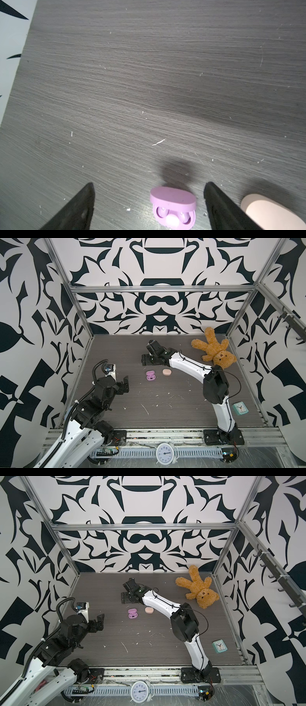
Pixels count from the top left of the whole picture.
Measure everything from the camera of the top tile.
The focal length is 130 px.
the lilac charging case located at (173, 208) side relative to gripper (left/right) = Right.
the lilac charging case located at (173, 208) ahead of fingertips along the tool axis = 2.7 cm.
